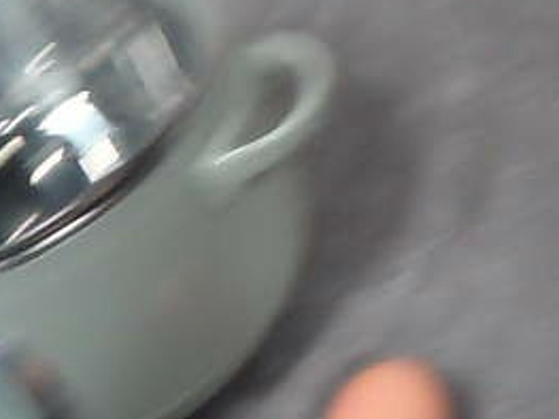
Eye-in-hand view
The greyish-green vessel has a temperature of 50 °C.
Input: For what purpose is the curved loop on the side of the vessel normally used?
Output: It is normally used for gripping and lifting the vessel.
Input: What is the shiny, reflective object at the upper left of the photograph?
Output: It appears to be the lid of the vessel.
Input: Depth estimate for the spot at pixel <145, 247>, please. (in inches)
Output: approximately 13 in
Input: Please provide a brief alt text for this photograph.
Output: Blurry close-up of a lidded cooking vessel
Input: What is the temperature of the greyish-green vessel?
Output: 50 °C
